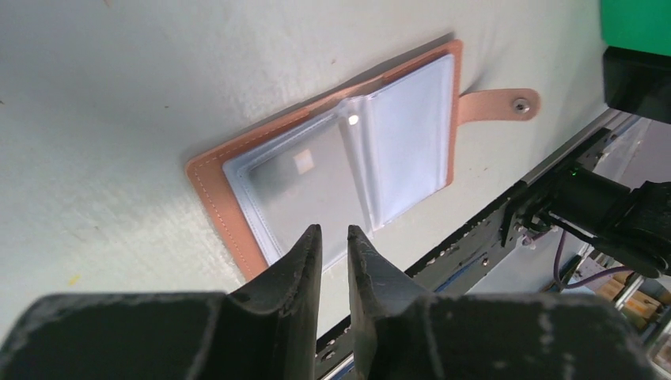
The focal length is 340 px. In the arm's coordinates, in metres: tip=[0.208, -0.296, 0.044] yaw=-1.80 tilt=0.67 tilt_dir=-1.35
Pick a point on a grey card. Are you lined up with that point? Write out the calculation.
Grey card: pixel (297, 178)
Going straight down, the gripper lands at: (292, 193)
Error right in the image ~ 0.003 m
Error up in the image ~ 0.009 m
Image right, in the arm's axes = (cos(yaw), sin(yaw)) = (cos(-1.80), sin(-1.80)) = (-0.227, -0.974)
Image up, in the arm's axes = (-sin(yaw), cos(yaw)) = (0.974, -0.227)
Move = error right * image right + error up * image up = 0.003 * (-0.227, -0.974) + 0.009 * (0.974, -0.227) = (0.008, -0.005) m
New position = tip + move = (0.208, -0.296) + (0.008, -0.005) = (0.216, -0.301) m
Length of the move = sqrt(0.008**2 + (-0.005)**2) = 0.009 m
Lined up (within 0.02 m)? 0.009 < 0.02, so yes
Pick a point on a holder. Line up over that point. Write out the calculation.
Holder: pixel (411, 134)
Going straight down, the gripper lands at: (292, 193)
Error right in the image ~ 0.077 m
Error up in the image ~ 0.014 m
Image right, in the arm's axes = (cos(yaw), sin(yaw)) = (cos(-1.80), sin(-1.80)) = (-0.227, -0.974)
Image up, in the arm's axes = (-sin(yaw), cos(yaw)) = (0.974, -0.227)
Move = error right * image right + error up * image up = 0.077 * (-0.227, -0.974) + 0.014 * (0.974, -0.227) = (-0.004, -0.078) m
New position = tip + move = (0.208, -0.296) + (-0.004, -0.078) = (0.204, -0.374) m
Length of the move = sqrt((-0.004)**2 + (-0.078)**2) = 0.078 m
Lined up to begin with (within 0.02 m)? 0.078 >= 0.02, so no
